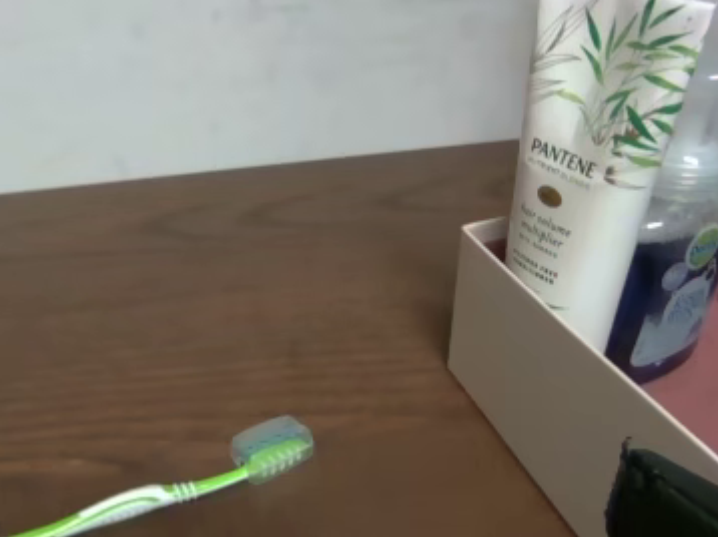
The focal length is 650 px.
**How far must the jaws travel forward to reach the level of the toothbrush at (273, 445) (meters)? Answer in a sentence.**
Ignoring sideways offset, the toothbrush at (273, 445) is ahead of the fingertips along the tool axis by 0.174 m.

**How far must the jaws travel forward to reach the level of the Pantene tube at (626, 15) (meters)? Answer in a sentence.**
Ignoring sideways offset, the Pantene tube at (626, 15) is ahead of the fingertips along the tool axis by 0.188 m.

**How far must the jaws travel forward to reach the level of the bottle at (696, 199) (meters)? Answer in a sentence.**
Ignoring sideways offset, the bottle at (696, 199) is ahead of the fingertips along the tool axis by 0.214 m.

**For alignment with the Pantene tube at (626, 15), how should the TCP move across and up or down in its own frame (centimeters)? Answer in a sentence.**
In the tool frame, pointing the fingers straight at the Pantene tube at (626, 15) calls for a shift of 12.8 cm to the right and 4.8 cm up.

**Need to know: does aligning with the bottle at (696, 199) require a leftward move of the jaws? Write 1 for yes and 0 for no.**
0

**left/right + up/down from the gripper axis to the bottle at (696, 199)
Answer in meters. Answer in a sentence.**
Aligning the claw with the bottle at (696, 199) in the end effector's frame takes 0.192 m to the right and 0.036 m down.

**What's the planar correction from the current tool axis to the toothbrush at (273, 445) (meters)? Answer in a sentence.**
To line the gripper up with the toothbrush at (273, 445) in its own frame, it should move 0.006 m to the left and 0.149 m down.

